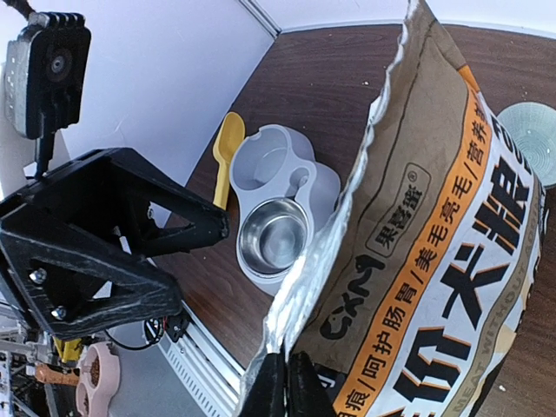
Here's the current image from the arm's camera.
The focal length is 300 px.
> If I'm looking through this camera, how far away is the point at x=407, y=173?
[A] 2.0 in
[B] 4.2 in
[B] 4.2 in
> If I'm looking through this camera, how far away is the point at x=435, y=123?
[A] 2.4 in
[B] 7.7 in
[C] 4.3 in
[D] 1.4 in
[C] 4.3 in
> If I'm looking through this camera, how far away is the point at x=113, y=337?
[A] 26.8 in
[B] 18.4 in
[A] 26.8 in
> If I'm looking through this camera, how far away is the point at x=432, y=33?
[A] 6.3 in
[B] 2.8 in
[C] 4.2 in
[C] 4.2 in
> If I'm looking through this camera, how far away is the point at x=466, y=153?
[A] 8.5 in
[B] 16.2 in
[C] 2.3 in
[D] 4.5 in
[D] 4.5 in
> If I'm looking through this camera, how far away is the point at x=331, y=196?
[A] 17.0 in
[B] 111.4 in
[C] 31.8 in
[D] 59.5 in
[A] 17.0 in
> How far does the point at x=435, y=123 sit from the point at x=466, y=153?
0.8 in
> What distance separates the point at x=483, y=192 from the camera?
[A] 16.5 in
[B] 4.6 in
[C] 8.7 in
[B] 4.6 in
